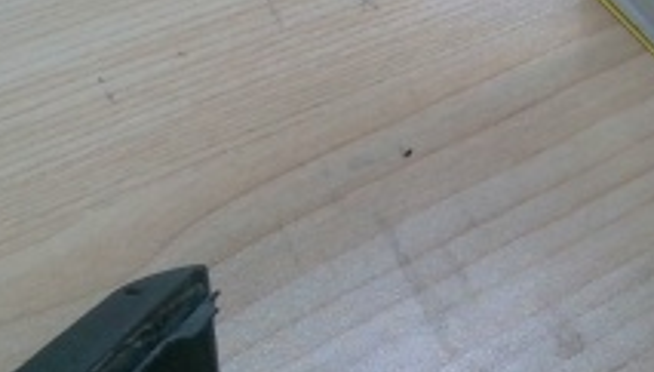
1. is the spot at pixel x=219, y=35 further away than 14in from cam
no
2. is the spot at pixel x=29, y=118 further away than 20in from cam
no
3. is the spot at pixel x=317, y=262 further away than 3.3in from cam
yes
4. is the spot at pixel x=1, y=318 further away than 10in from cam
no
